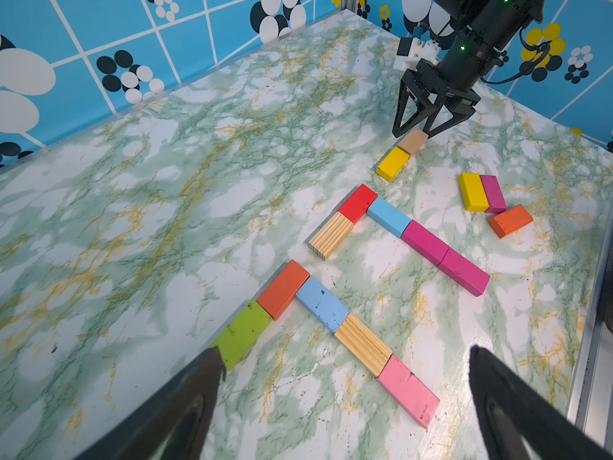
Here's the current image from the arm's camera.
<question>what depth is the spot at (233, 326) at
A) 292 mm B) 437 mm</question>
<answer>A</answer>
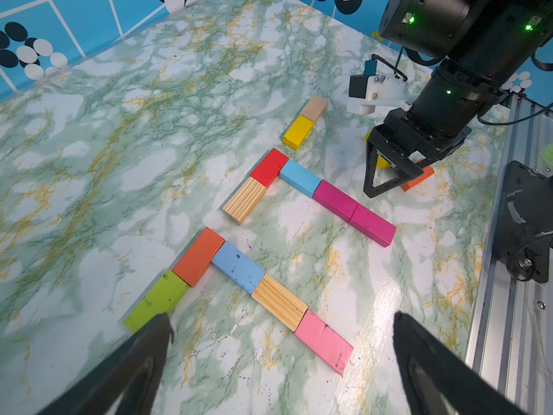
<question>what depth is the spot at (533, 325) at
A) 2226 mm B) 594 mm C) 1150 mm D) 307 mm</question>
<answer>D</answer>
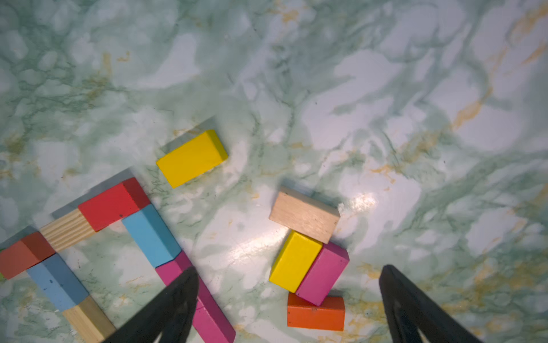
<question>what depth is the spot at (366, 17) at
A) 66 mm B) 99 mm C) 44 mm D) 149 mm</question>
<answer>D</answer>
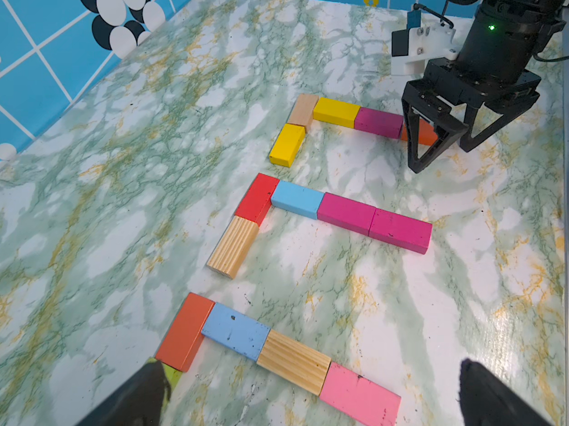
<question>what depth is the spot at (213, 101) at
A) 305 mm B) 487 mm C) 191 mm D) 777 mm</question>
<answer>B</answer>
